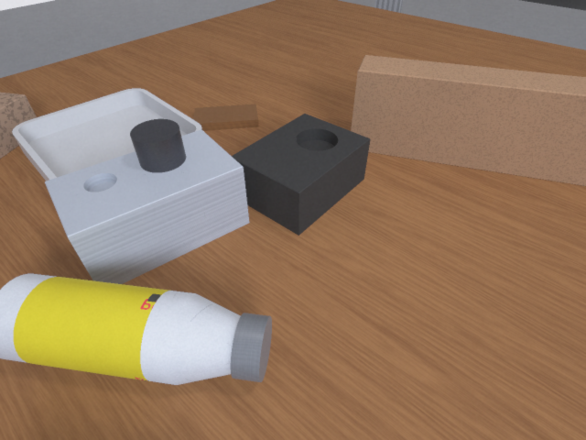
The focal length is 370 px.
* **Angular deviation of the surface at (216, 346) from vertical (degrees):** 51°
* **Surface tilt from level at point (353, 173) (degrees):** 90°
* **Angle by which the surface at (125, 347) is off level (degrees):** 48°
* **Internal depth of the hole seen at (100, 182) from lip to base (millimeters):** 7 millimeters
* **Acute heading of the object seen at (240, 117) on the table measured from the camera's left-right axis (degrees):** 8°
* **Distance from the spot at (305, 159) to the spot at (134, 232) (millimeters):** 121 millimeters
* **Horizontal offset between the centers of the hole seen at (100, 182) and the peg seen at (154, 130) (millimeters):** 40 millimeters
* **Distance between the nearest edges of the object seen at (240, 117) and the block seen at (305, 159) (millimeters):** 63 millimeters
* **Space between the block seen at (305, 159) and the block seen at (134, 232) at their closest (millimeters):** 6 millimeters
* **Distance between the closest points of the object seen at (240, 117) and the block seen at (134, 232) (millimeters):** 87 millimeters
